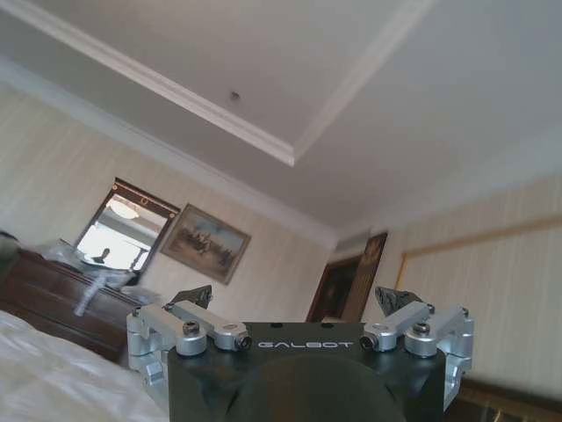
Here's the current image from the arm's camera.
How far is the point at (155,57) from where the picture was taken? (Unit: feet) Roughly is fine.
9 ft, roughly.
How far into the scene is the point at (281,44), counting from the camera? (Unit: feet) Roughly is fine.
7 ft or so.
Distance of the point at (497,181) from the lens? (Unit: feet) Roughly is fine.
I'd estimate 7 ft.
